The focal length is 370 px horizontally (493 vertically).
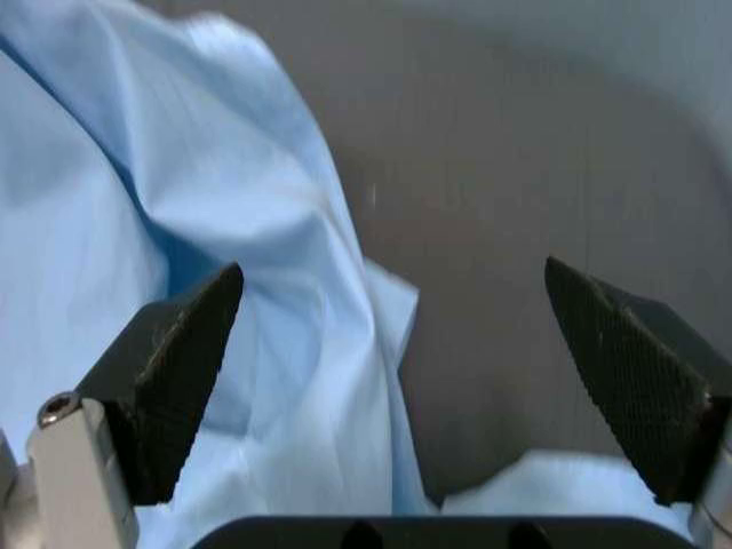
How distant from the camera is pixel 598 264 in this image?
0.32 m

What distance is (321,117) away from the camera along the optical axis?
34.2 centimetres

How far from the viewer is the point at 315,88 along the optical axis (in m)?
0.34
